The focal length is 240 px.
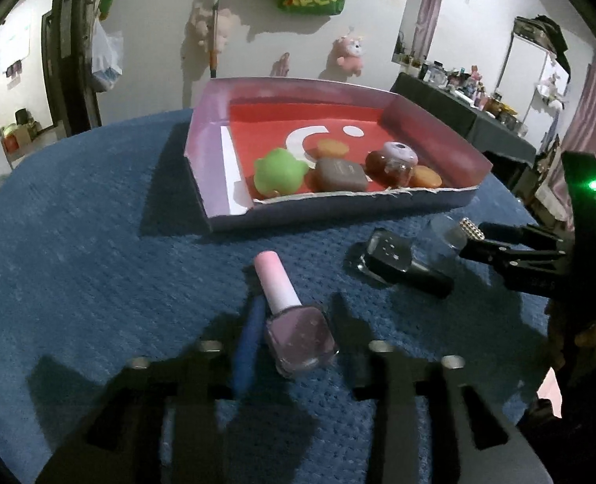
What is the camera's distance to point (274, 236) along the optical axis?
18.3cm

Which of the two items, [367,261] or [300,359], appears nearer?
[300,359]

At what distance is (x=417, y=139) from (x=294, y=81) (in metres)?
0.210

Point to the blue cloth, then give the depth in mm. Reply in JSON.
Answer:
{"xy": [99, 262], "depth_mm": 140}

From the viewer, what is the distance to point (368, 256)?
16.3 cm

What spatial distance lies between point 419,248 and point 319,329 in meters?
0.135

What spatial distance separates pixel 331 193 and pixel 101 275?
17.8 centimetres

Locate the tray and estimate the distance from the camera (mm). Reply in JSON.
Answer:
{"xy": [213, 152], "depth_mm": 249}

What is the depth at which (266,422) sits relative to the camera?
100 millimetres

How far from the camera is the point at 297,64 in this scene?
1.085m

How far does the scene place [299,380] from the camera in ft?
0.388

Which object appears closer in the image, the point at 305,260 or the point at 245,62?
the point at 305,260

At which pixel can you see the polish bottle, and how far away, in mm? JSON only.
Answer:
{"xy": [296, 325], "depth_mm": 115}

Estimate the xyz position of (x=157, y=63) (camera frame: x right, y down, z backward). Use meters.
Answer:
(-0.723, -0.918, -0.838)

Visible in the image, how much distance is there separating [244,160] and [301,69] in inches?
48.82

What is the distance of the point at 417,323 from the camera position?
149mm

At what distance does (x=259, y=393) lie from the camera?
0.362 feet

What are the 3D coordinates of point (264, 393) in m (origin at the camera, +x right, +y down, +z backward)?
(-0.018, 0.081, -0.111)

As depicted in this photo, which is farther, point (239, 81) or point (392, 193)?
point (239, 81)

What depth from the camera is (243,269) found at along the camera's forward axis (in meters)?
0.160
